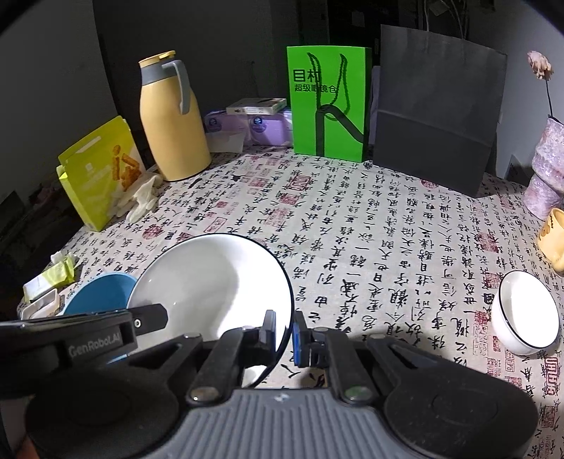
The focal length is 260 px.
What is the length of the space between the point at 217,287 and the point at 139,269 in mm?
285

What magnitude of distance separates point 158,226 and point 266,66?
255.9cm

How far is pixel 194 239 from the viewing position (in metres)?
0.17

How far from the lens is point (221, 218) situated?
47.1 cm

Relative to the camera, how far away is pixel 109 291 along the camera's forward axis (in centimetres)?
30.6

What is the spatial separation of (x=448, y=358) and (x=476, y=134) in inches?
16.68

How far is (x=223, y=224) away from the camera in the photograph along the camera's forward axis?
1.500 feet

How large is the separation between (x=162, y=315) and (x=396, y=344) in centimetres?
13.6

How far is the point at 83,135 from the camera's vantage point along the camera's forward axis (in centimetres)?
179.8

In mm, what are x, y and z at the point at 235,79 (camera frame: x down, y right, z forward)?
(-1925, -519, 2385)

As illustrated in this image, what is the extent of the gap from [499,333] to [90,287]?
20.97 inches

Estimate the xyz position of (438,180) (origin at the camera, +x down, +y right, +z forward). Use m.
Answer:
(-0.165, 0.344, 0.491)

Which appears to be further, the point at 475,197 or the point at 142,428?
the point at 475,197

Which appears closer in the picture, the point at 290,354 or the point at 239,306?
the point at 239,306

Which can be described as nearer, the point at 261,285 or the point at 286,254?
the point at 261,285

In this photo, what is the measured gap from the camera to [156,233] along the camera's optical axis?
1.511ft

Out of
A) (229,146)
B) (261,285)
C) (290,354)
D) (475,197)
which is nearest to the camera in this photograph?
(261,285)

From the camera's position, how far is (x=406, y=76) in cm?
38.8

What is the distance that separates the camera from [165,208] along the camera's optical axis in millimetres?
515

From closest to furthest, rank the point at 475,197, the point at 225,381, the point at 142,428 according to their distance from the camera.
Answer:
1. the point at 142,428
2. the point at 225,381
3. the point at 475,197

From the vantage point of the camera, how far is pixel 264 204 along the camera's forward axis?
1.598 ft

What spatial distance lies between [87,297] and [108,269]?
0.13 m

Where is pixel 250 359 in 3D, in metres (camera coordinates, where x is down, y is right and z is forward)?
(0.042, -0.013, 0.099)
